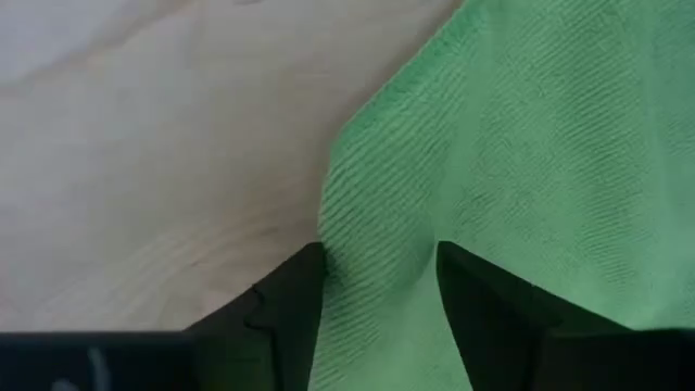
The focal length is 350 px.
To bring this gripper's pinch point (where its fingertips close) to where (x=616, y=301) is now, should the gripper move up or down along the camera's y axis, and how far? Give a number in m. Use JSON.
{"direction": "down", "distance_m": 0.024}

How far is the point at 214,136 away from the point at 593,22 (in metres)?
0.12

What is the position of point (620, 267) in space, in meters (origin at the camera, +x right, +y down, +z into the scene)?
(0.110, 0.028, 0.142)

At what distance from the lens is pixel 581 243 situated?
135 millimetres

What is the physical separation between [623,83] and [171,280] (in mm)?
163

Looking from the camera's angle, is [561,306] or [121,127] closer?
[561,306]

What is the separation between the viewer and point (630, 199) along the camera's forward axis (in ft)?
0.44

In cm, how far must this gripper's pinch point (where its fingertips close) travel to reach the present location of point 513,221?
5.1

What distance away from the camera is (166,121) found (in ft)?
0.31

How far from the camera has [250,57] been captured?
3.77 inches

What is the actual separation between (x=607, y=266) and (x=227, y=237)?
14.6 centimetres

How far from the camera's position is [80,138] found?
92 millimetres

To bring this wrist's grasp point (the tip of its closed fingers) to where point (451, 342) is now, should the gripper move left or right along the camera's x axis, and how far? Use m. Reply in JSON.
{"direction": "right", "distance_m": 0.028}

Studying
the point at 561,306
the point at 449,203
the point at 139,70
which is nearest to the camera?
the point at 561,306

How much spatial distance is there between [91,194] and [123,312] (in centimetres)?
3.7

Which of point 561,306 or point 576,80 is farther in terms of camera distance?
point 576,80

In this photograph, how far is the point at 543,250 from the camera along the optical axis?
13.1 cm

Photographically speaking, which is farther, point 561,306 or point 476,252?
point 476,252

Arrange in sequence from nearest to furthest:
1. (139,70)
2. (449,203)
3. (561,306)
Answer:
(561,306), (139,70), (449,203)

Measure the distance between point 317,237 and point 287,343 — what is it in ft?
0.16

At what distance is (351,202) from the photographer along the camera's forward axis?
0.10 m

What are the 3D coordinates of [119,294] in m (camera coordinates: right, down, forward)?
(-0.069, 0.029, 0.104)

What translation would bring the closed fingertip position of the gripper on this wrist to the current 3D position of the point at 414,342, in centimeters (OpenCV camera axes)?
(1.3, 3.3, 1.7)

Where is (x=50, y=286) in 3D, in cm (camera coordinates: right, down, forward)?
(-8.6, 2.5, 9.9)

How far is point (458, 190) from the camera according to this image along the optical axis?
0.383 feet

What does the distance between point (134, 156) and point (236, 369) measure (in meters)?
0.08

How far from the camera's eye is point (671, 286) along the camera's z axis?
152 millimetres
